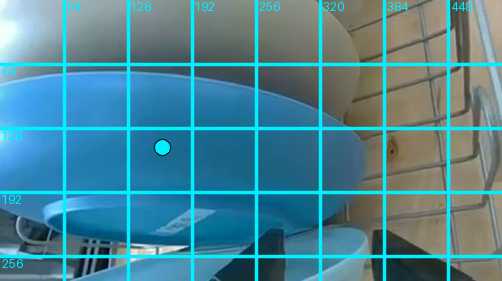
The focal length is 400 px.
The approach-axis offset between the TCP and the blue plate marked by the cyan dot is 3 cm.
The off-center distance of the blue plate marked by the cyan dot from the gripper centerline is 5 cm to the left.
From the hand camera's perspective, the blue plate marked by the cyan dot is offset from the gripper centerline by 2 cm up.
